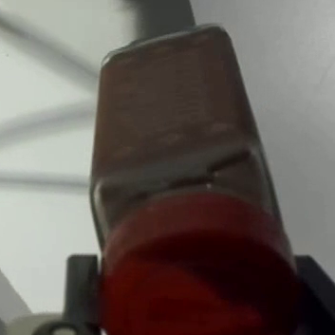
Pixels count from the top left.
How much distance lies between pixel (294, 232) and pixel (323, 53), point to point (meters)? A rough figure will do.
0.08
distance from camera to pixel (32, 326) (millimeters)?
135
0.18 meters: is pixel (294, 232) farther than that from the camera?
yep
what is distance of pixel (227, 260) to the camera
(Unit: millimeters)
151
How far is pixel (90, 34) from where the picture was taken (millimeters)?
273
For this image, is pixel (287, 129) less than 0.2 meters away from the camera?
nope
